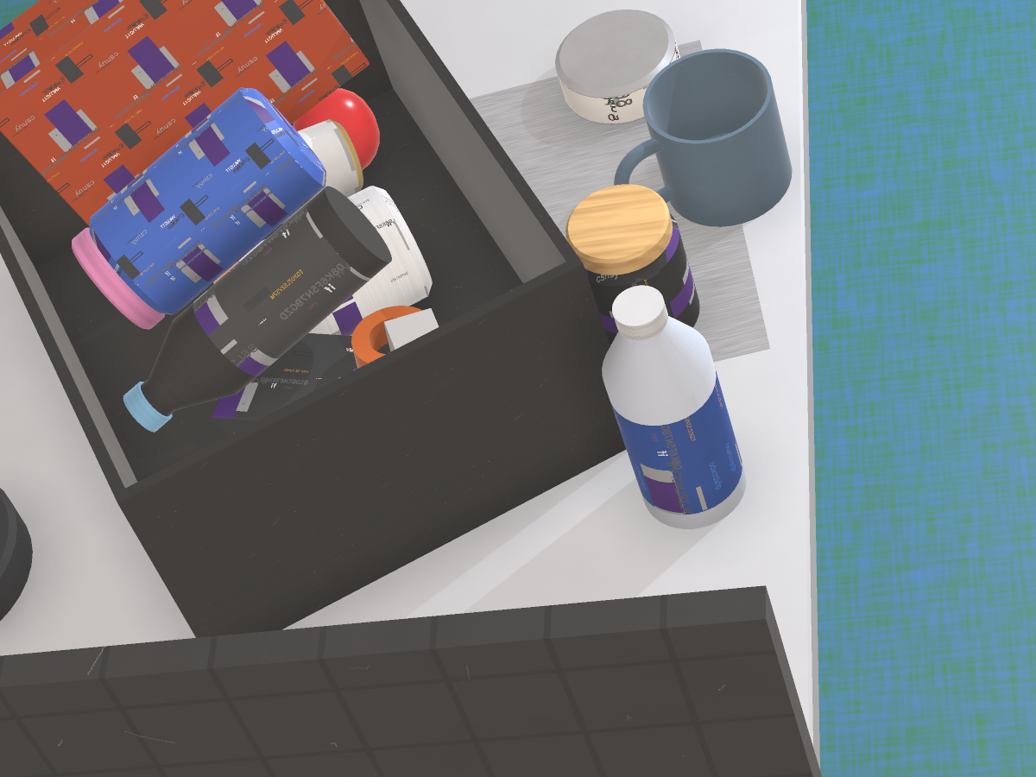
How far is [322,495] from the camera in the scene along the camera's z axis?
162.4 cm

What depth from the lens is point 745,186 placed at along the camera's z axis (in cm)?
178.6

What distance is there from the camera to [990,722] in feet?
7.80

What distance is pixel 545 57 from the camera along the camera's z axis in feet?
6.42

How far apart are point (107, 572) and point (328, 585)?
0.16 m

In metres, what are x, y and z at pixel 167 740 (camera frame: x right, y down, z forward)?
(-0.186, 0.187, 1.461)

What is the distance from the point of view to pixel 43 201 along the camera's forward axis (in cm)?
190.4

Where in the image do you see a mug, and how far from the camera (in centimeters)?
[723, 164], 176.7 centimeters

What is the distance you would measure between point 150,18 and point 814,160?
123.4cm

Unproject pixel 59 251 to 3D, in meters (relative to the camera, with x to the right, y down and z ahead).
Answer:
(-0.324, -0.097, 1.939)

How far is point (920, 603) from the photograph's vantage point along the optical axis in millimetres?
2472

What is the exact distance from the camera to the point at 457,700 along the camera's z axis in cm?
141.5

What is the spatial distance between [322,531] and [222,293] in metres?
0.16

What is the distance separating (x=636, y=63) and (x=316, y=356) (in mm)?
332

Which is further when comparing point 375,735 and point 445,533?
point 445,533

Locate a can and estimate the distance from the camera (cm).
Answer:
(614, 64), 188.3 cm

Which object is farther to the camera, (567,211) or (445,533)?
(567,211)

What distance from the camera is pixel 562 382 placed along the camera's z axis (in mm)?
1648

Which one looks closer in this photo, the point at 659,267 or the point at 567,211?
the point at 659,267
